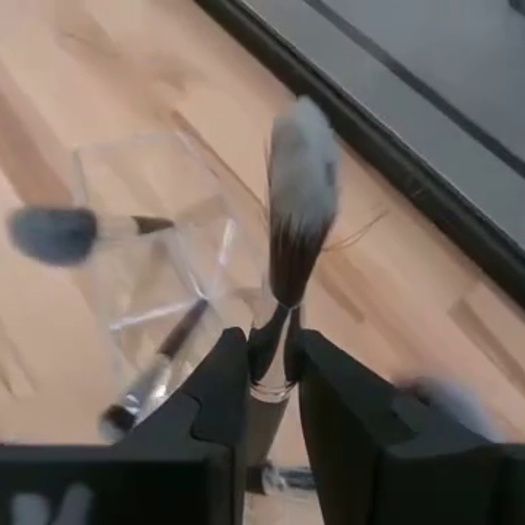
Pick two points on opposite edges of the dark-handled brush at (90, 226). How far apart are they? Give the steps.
Physical size ≈ 1.6 cm
Edges: (90, 209), (90, 255)
Size in pixels = 255 − 209 = 46 px
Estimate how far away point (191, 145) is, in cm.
33.9
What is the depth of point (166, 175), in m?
0.321
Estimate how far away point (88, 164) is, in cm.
31.6
